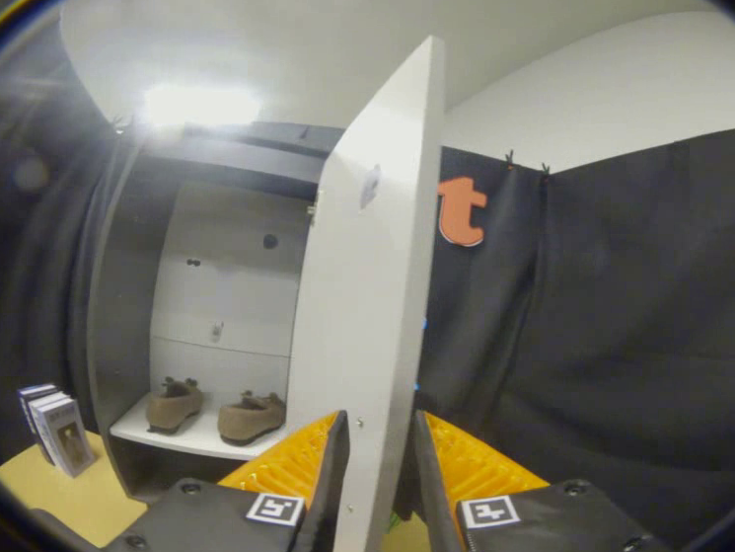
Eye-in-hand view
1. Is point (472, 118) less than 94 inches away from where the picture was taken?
yes
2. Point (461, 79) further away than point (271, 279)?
yes
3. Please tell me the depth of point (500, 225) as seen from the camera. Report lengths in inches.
37.3
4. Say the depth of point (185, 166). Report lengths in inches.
20.7
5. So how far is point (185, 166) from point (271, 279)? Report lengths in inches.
14.8
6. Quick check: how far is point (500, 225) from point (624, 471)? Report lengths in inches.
35.5
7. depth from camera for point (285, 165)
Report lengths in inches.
20.9
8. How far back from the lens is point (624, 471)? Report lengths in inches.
17.2
